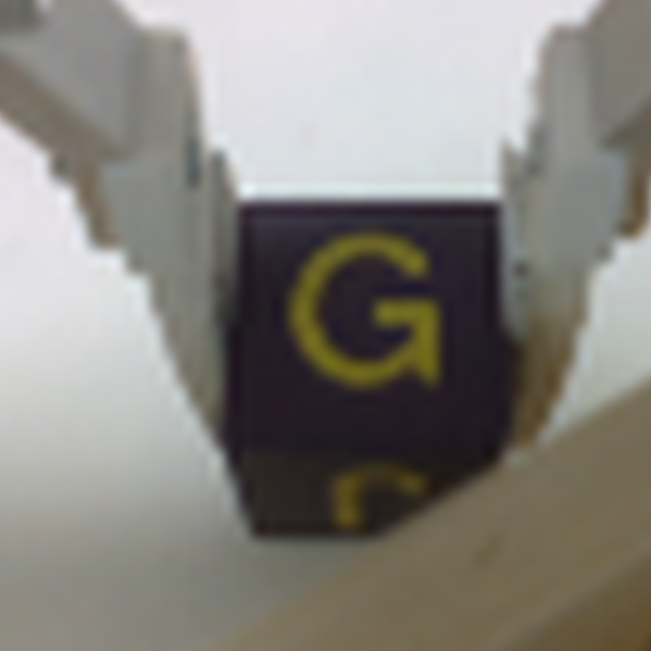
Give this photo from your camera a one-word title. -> Grasp
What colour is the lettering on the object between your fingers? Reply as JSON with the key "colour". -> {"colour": "yellow"}
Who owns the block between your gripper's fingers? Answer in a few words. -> Can't tell from the photo.
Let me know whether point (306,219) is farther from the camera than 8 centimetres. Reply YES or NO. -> YES
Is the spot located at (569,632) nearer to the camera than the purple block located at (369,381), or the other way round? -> the spot located at (569,632)
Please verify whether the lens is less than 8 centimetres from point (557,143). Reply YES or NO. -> NO
